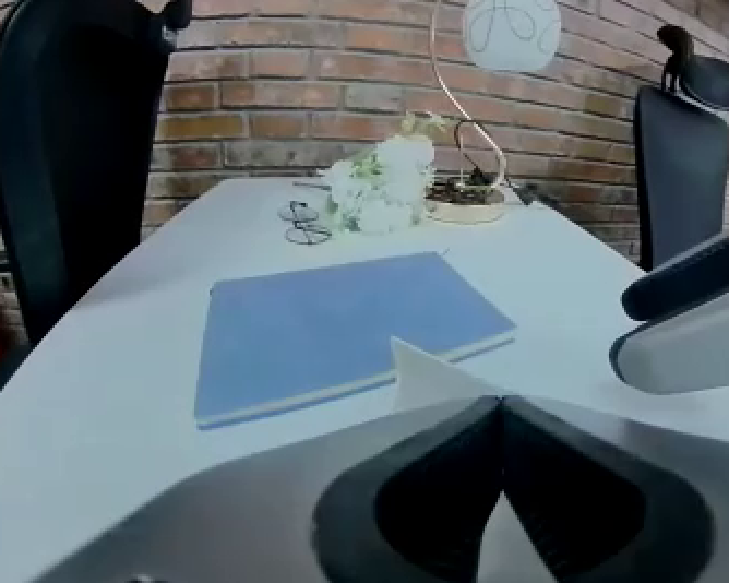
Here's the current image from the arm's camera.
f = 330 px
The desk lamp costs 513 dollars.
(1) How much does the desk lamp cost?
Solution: The desk lamp costs 513 dollars.
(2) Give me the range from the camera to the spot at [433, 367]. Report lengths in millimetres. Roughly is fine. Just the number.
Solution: 157
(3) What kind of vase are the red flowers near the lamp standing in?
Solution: The flowers are white, not red, and no vase is visible.
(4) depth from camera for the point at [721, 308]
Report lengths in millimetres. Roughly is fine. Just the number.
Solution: 66
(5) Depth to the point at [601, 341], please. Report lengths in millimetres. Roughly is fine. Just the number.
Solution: 215
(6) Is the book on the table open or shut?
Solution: Shut
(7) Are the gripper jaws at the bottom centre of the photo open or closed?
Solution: They look closed, with their tips meeting.
